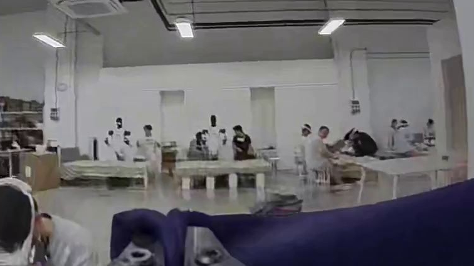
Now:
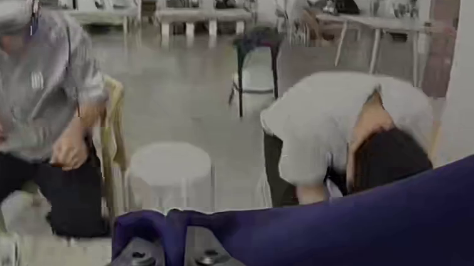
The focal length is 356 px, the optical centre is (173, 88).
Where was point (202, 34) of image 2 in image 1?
[223, 188]
